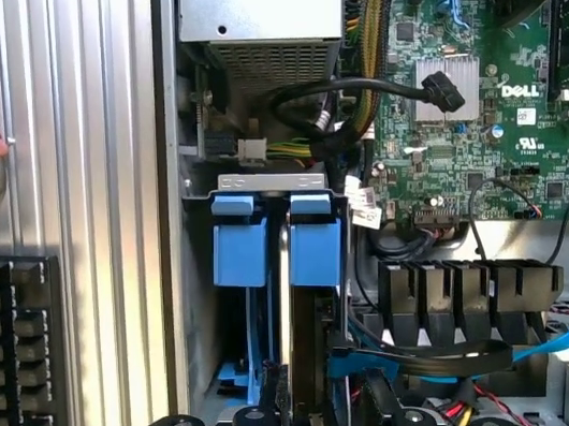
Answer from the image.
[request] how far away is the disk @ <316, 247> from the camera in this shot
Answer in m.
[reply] 0.178 m
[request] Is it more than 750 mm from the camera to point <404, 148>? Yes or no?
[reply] no
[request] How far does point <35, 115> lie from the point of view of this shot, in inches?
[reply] 13.4 in
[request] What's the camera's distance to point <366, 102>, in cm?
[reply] 23.3 cm
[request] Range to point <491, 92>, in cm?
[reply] 30.4 cm
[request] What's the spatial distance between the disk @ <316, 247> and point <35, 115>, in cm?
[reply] 28.4 cm
